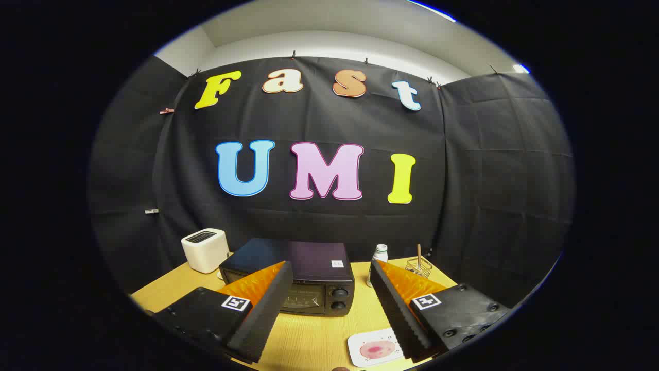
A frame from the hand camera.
Less than 0.4 metres between the lens and the spot at (322,122)?
Answer: No
camera distance: the spot at (376,163) less than the square white-and-black marker near (236,303)?
Answer: No
Need depth of the spot at (374,159) from the camera.
Answer: Around 0.870 metres.
